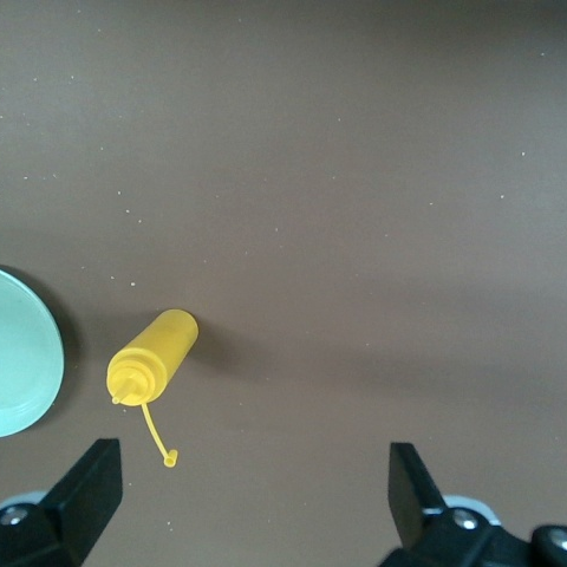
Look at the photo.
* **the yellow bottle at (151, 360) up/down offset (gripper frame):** down by 2.3 cm
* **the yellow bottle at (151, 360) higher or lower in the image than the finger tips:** higher
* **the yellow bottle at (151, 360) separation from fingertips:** 22.1 cm
